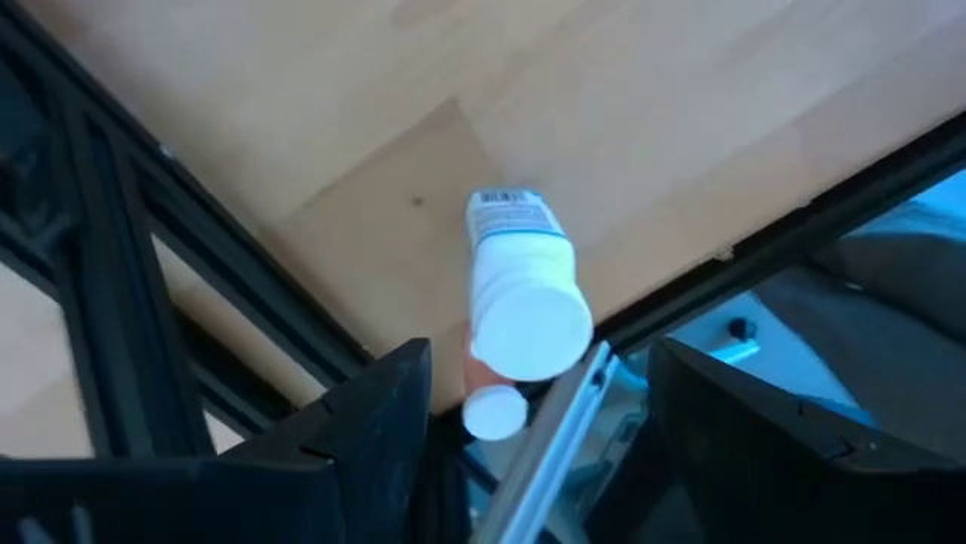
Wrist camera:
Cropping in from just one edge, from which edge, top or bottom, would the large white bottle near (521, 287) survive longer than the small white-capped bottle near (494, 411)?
bottom
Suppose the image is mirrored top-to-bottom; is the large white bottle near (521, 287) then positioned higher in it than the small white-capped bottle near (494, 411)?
no
